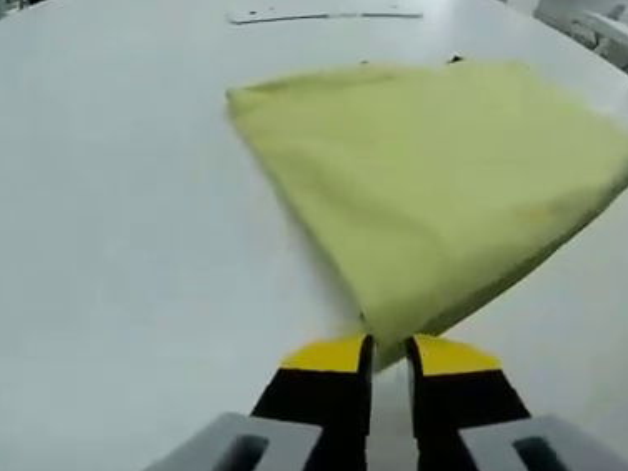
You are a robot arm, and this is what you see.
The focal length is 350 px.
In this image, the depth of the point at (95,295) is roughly 14.4 cm.
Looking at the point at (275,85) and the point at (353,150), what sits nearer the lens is the point at (353,150).
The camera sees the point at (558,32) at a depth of 57.0 cm.
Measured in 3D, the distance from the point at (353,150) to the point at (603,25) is 231.6 cm.
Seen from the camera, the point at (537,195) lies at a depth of 18.9 cm.
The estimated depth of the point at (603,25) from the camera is 128.4 cm.
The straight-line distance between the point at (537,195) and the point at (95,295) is 25.5 cm.
